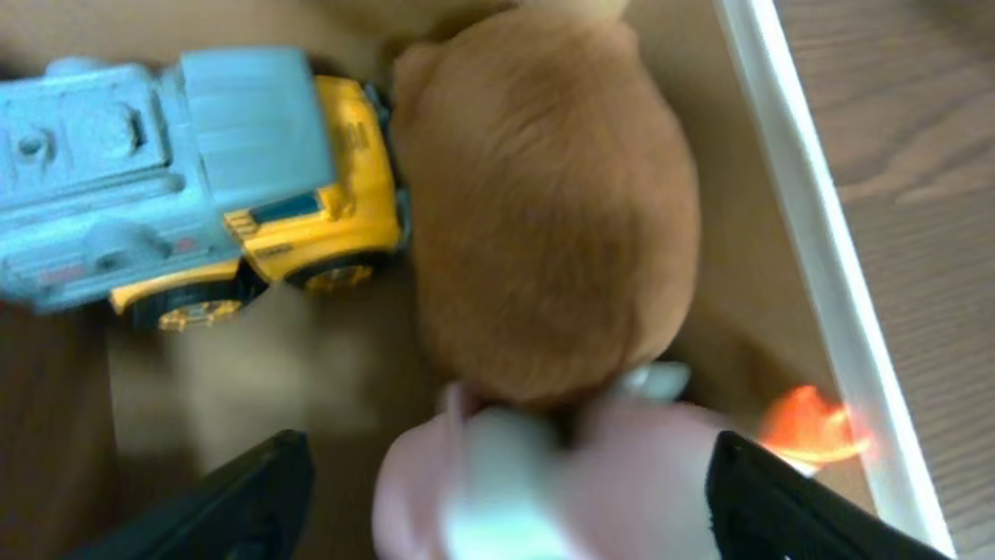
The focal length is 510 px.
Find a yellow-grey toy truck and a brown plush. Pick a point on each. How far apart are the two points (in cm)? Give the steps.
Yellow-grey toy truck: pixel (198, 179), depth ≈ 11.3 cm
Brown plush: pixel (544, 157), depth ≈ 10.9 cm
Difference across the image ≈ 7.8 cm
Depth difference = 11.3 − 10.9 = 0.4 cm
Total distance = √(difference across the image² + depth difference²) = √(7.8² + 0.4²) = 7.8 cm
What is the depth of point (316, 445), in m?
0.169
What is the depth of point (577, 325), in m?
0.117
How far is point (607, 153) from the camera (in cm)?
11.3
